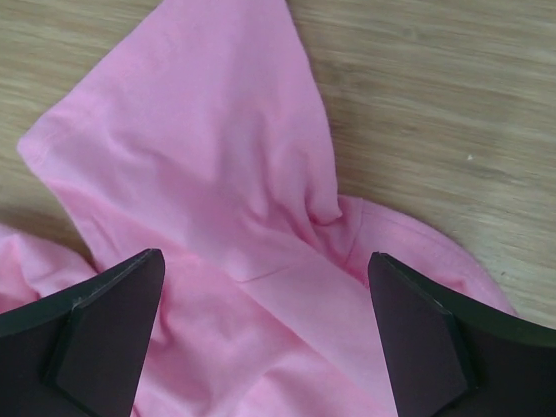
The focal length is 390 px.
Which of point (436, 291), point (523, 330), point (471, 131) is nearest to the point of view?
point (523, 330)

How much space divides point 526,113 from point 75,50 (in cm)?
24.3

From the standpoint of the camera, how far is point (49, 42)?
22.8 cm

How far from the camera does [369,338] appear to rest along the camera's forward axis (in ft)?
0.630

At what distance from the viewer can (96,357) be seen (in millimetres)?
93

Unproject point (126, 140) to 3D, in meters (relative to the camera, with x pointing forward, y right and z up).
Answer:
(0.226, -0.088, 0.040)

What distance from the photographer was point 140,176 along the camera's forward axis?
227mm

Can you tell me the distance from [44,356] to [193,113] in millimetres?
165

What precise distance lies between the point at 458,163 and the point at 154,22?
0.176 m

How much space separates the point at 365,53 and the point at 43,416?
18.9 cm

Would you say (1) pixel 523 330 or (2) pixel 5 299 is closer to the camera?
(1) pixel 523 330

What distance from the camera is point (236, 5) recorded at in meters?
0.202

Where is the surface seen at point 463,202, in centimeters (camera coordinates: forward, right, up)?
(19.4, 9.2, 0.3)

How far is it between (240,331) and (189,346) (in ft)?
0.104

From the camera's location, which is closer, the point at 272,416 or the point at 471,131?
the point at 471,131

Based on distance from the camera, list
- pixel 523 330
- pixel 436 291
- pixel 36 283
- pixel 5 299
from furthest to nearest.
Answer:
pixel 5 299, pixel 36 283, pixel 436 291, pixel 523 330

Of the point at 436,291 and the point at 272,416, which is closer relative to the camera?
the point at 436,291

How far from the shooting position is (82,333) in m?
0.086

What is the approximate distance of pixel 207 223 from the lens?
0.722 ft

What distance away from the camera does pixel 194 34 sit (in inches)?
8.23

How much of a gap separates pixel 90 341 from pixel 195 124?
0.149 metres

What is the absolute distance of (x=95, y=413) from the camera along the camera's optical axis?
9.2 centimetres

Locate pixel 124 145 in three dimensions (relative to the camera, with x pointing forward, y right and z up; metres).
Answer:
(0.227, -0.090, 0.037)
